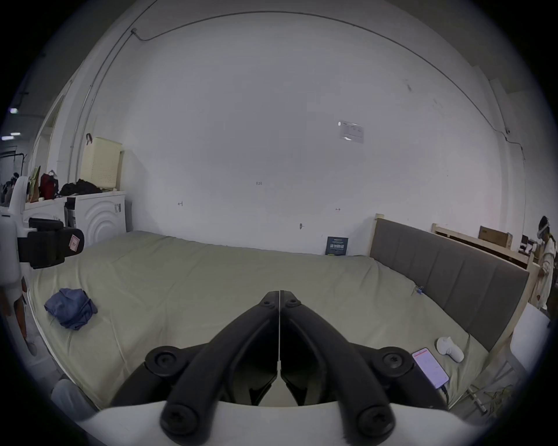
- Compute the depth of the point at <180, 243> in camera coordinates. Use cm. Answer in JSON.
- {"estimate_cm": 103.7}
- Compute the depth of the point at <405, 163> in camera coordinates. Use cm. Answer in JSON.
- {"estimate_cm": 113.9}
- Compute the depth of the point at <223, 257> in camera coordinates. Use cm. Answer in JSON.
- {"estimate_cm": 93.6}
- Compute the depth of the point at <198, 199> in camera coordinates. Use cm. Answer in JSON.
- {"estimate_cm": 119.9}
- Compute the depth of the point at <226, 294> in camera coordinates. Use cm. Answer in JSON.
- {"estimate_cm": 57.8}
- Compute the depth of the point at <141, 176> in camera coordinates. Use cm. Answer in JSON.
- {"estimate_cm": 115.8}
